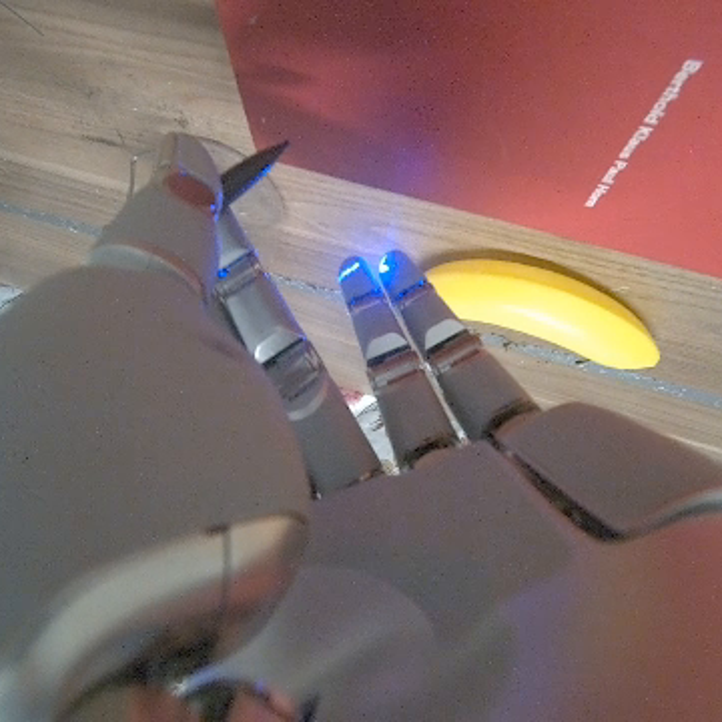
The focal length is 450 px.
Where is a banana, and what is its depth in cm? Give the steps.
Location: (508, 293)
Edges: (429, 269), (654, 343)
Span in the image = √((654 - 429)² + (343 - 269)²) = 237 px
Real span ≈ 14.0 cm
Depth = focal length × real span / span in the image = 450 × 14.0 / 237 = 26.6 cm
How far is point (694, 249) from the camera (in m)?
0.17
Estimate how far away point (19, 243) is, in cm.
49.8
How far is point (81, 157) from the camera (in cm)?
30.7
